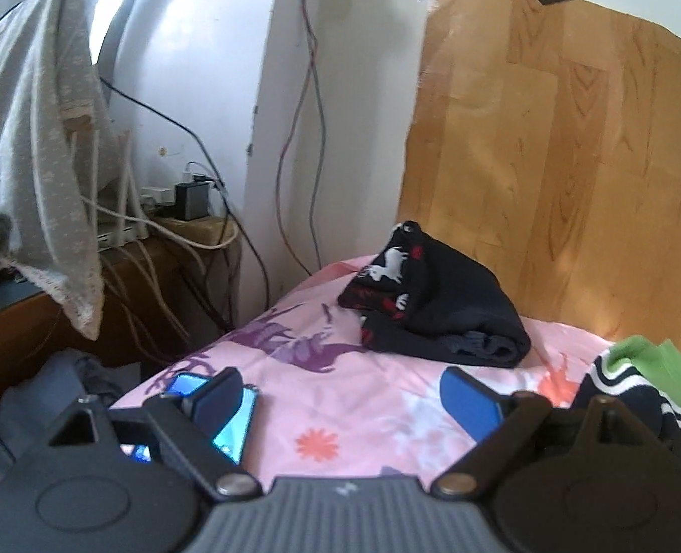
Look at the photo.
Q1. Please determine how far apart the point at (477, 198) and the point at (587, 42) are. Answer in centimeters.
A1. 34.7 centimeters

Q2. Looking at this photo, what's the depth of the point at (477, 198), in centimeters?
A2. 56.9 centimeters

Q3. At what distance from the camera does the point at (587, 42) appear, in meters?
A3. 0.417 meters

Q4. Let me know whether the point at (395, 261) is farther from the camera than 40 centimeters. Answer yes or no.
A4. yes

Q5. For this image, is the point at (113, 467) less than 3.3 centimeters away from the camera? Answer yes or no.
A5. no

